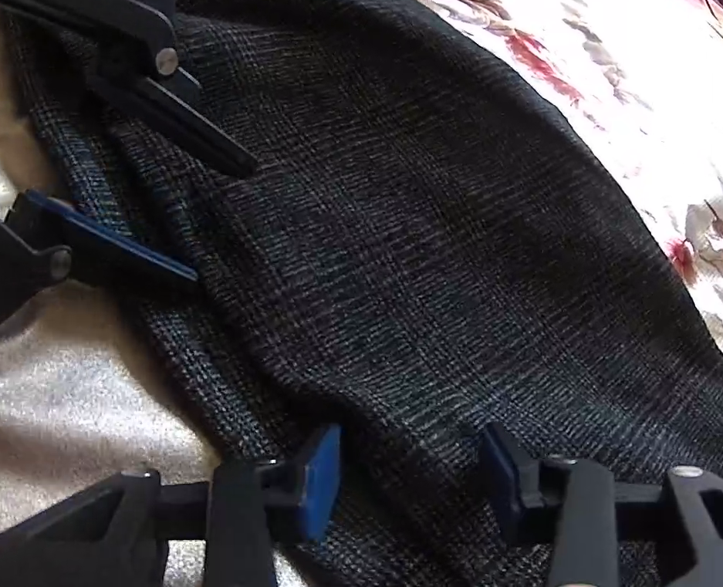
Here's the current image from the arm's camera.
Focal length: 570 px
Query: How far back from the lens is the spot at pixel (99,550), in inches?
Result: 2.5 inches
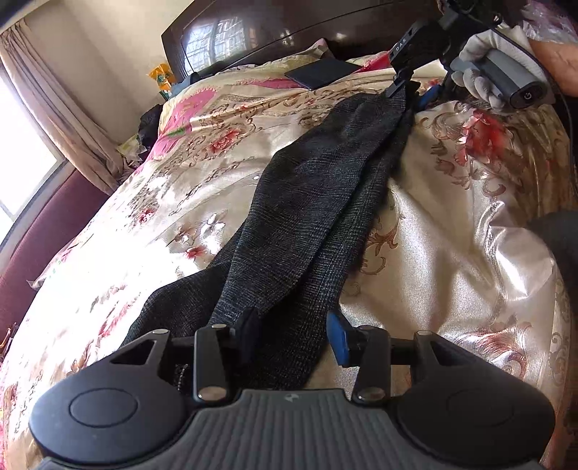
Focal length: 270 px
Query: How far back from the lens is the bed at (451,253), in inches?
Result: 6.9 inches
